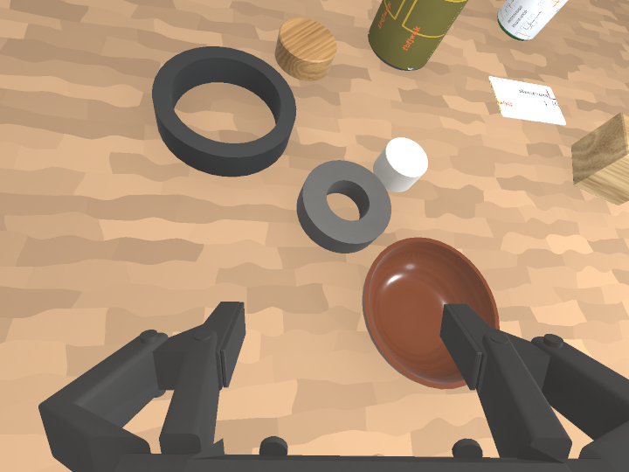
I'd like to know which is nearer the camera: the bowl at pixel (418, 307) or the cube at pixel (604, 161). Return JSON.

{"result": "bowl"}

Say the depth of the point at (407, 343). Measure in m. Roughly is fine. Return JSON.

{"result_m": 0.24}

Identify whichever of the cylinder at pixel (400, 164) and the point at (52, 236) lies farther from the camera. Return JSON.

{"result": "cylinder at pixel (400, 164)"}

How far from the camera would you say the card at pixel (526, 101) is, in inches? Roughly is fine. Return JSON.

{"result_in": 15}

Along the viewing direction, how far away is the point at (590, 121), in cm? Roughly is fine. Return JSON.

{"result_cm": 41}

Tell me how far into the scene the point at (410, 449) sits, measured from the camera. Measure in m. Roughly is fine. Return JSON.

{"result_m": 0.22}

